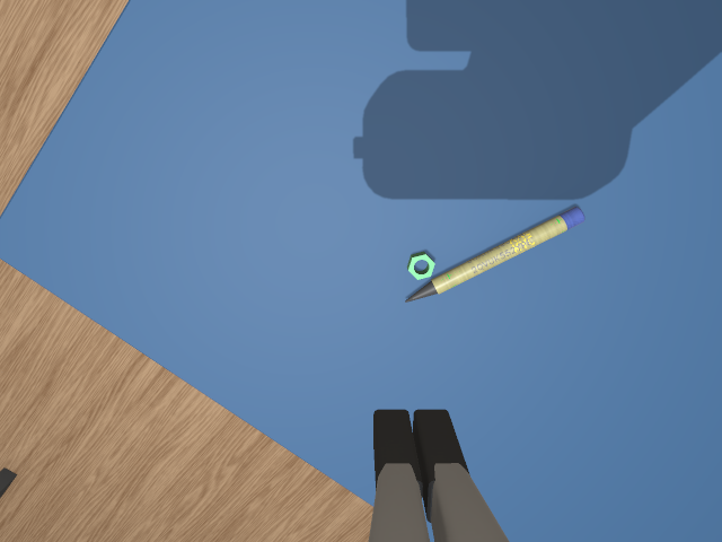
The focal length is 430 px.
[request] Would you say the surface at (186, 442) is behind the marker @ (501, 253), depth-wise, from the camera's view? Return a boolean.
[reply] True
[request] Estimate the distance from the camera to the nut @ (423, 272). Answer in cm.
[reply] 29.4 centimetres.
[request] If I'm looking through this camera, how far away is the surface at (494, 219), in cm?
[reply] 28.9 centimetres.
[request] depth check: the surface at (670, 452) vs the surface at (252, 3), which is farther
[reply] The surface at (670, 452).
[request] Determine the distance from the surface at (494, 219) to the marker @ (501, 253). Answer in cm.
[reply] 2.4 centimetres.
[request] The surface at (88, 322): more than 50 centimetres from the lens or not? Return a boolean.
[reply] True
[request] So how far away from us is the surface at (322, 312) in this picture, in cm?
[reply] 30.8 centimetres.
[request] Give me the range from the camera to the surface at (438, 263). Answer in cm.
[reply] 29.8 centimetres.
